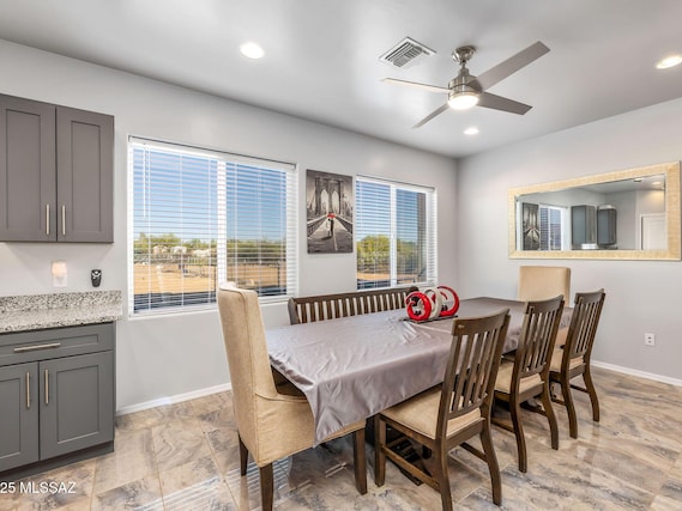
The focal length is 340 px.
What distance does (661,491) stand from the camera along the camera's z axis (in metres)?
1.75

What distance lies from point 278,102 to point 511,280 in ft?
11.8

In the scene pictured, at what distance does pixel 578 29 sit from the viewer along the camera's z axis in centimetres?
211

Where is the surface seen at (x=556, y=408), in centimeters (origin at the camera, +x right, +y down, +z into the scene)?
(174, 124, 268)

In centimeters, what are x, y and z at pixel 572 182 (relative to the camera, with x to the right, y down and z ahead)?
(268, -85, 383)

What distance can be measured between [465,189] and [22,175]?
15.9ft

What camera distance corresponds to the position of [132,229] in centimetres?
285

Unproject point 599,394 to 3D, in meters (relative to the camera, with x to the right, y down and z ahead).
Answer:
(2.30, 1.23, 2.93)

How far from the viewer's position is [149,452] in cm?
224

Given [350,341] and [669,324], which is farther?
[669,324]

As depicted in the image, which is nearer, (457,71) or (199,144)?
(457,71)

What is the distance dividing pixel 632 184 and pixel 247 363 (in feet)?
13.3

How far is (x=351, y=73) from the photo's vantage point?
106 inches

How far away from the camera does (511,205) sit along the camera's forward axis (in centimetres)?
443

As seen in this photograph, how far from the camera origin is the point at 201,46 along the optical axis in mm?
2384

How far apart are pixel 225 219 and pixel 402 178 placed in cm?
240

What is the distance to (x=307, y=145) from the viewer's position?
3.70 meters

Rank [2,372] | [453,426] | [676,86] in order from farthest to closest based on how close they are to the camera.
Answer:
[676,86], [2,372], [453,426]

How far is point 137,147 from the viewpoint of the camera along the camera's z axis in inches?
114

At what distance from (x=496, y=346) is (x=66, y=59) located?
11.4ft

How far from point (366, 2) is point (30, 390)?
2.89m

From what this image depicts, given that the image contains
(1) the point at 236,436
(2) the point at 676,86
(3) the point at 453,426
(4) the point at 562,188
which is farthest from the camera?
(4) the point at 562,188

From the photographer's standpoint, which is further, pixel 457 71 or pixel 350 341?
pixel 457 71
